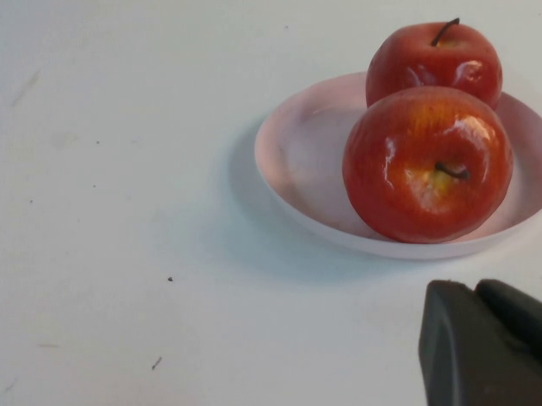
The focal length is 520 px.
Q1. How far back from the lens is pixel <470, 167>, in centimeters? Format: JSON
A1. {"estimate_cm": 24.5}

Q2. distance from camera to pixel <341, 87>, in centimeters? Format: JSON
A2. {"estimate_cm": 39.6}

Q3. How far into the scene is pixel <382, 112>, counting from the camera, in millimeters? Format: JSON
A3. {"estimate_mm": 258}

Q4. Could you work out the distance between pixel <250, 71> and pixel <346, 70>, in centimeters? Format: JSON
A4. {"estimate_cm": 8.3}

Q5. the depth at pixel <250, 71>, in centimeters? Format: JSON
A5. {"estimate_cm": 45.7}

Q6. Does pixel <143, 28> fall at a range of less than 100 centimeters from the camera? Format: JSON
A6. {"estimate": true}

